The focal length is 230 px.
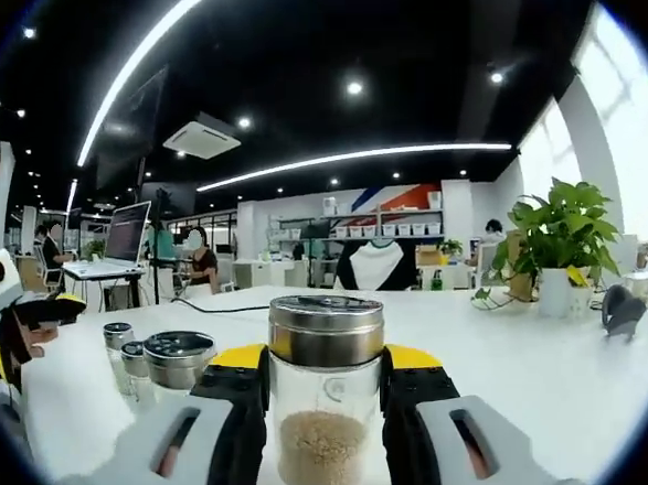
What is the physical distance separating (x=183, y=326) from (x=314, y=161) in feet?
12.843

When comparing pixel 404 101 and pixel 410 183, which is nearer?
pixel 404 101

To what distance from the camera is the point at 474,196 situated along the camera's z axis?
425.0 cm

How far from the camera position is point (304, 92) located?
2.495m

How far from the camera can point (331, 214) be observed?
17.663ft

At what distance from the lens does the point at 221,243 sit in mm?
5651

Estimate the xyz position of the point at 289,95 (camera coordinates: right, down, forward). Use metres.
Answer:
(-0.443, -1.896, 2.545)

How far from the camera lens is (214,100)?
241.5 cm

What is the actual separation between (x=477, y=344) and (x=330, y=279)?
474.8 cm

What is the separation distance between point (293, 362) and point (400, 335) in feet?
1.403

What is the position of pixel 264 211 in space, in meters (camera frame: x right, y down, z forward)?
(-1.531, -0.808, 5.822)

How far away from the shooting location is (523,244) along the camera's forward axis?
0.481m

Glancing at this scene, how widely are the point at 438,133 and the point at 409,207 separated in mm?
1837

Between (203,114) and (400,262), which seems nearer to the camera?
(400,262)

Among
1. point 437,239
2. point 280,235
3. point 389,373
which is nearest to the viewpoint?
point 389,373

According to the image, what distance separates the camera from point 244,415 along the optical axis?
2.09 inches

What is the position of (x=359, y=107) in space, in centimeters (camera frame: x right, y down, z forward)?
(48.7, -187.9, 282.2)

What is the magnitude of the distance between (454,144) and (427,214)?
5.982 feet

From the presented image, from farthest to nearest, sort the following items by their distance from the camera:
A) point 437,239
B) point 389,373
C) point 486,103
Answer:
point 437,239 > point 486,103 > point 389,373

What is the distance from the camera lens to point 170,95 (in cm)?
203.6

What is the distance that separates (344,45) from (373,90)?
857 millimetres

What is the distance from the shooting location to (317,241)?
4.102 meters

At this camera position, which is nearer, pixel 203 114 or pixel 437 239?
pixel 203 114
